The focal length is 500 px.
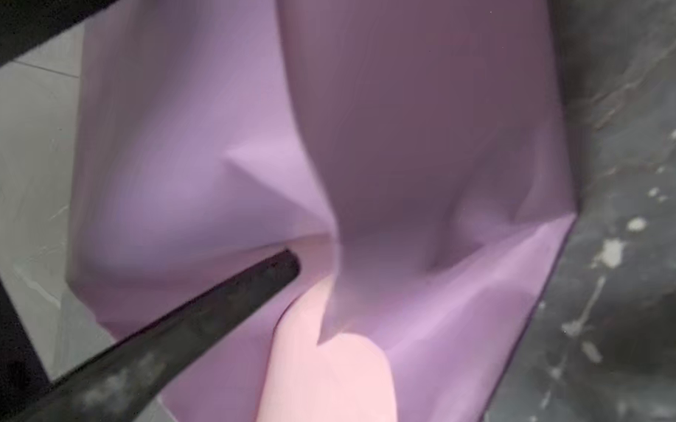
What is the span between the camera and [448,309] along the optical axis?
12.9 centimetres

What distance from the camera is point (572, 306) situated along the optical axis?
0.347 ft

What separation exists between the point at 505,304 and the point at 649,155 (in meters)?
0.05

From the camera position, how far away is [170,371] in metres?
0.10

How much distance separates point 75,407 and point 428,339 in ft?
0.27

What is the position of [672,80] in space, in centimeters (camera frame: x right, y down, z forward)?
(6.8, -2.5, 9.2)

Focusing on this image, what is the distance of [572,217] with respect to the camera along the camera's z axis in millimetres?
106

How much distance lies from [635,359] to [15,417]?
0.12 meters

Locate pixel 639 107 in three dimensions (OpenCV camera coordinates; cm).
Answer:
(6.4, -2.1, 9.7)

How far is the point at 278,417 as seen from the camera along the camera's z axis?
188mm

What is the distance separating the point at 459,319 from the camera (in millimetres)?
127

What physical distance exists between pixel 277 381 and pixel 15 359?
0.267 feet

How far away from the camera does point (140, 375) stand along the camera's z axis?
101mm

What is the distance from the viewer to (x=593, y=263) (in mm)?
103

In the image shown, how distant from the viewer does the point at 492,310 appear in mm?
120

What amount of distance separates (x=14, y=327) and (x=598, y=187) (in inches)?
5.93

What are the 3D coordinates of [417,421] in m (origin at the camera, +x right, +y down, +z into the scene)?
(0.023, 0.055, 0.138)
